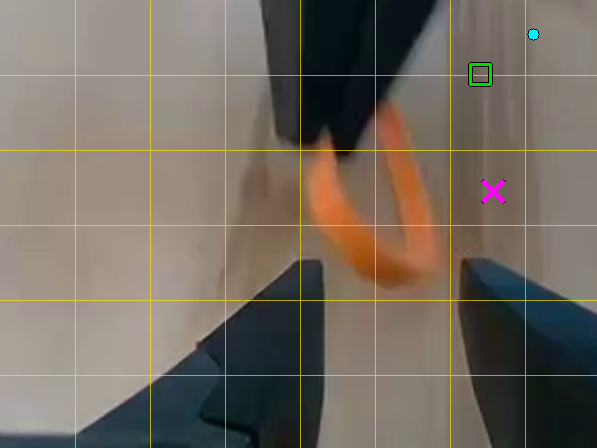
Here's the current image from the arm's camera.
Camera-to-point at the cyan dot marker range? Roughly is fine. It's 8 inches away.
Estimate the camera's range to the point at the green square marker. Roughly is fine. Approximately 7 inches.
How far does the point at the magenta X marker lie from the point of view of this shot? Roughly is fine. Somewhere near 6 inches.
